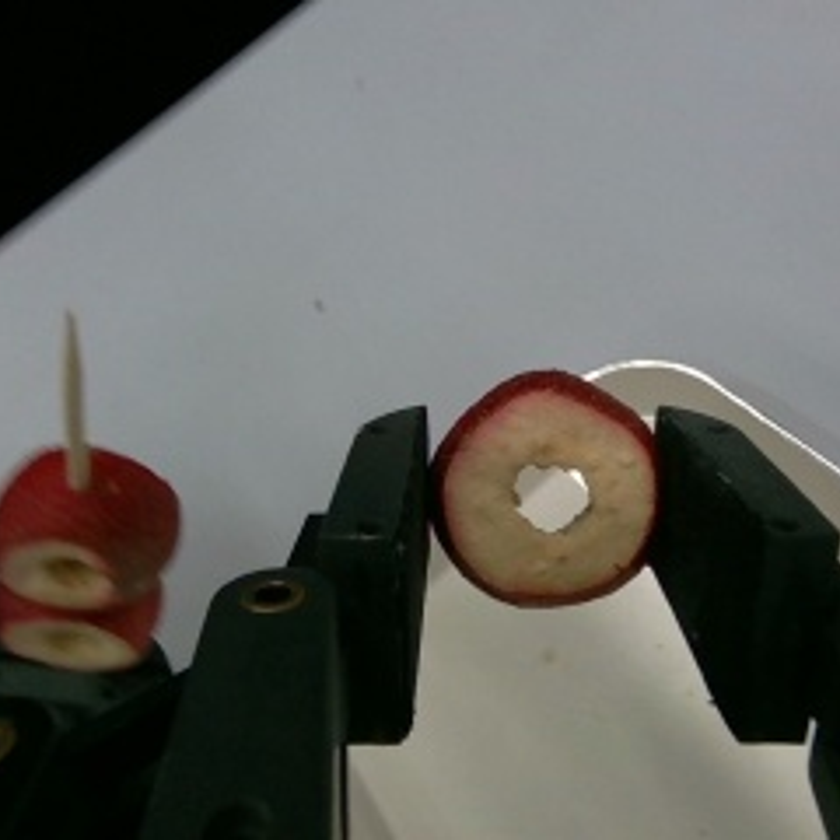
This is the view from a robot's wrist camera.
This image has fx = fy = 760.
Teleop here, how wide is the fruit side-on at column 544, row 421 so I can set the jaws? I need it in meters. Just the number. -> 0.023
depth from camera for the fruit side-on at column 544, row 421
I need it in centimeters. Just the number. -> 7.9
